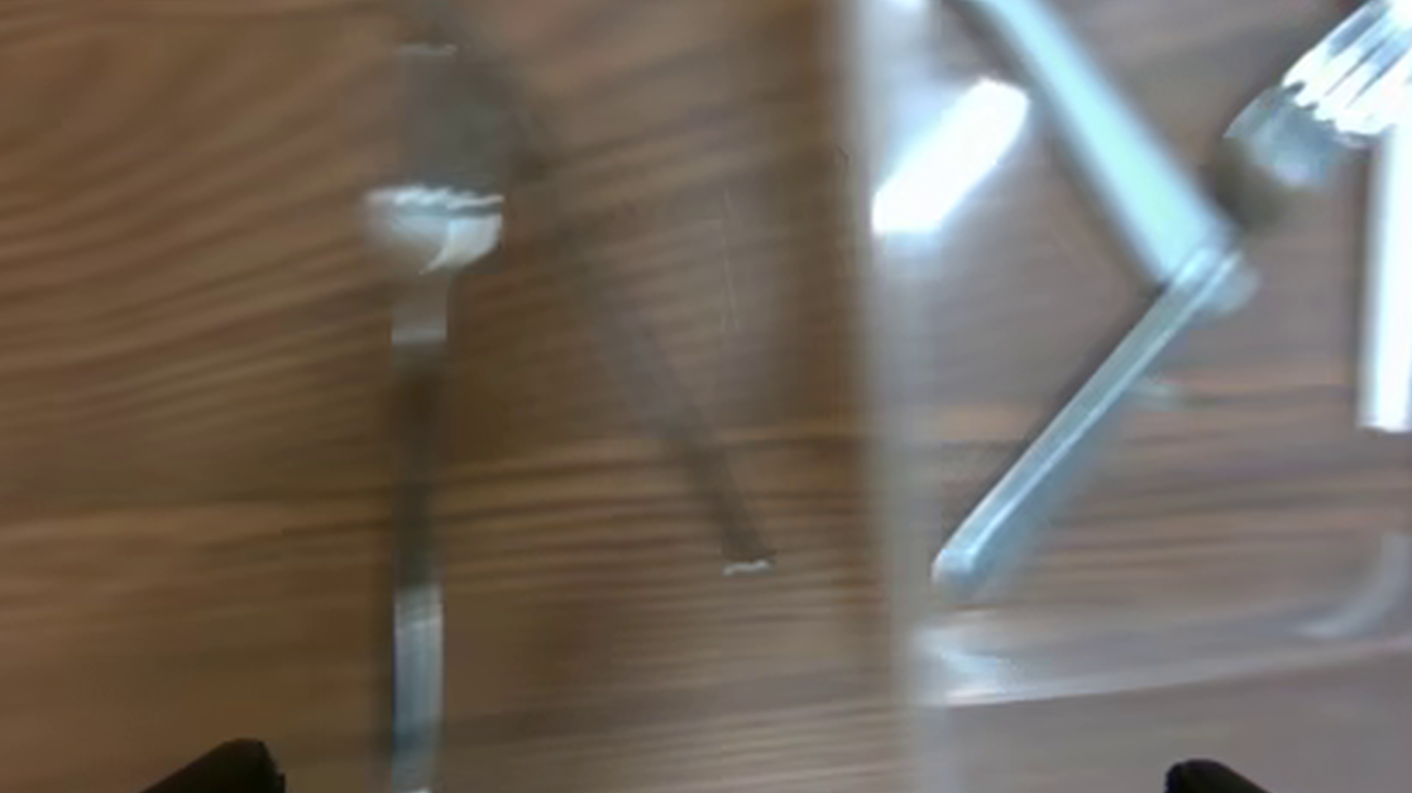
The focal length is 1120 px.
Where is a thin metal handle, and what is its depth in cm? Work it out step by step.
Location: (991, 540)
Endpoints: (948, 593), (1232, 252)
Apparent size = √((1232 − 948)² + (593 − 252)²) = 444 px
Actual size ≈ 12.3 cm
Distance = focal length × actual size / apparent size = 1120 × 12.3 / 444 = 31.0 cm
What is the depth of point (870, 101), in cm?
29.7
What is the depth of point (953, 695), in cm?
32.1
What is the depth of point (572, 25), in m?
0.290
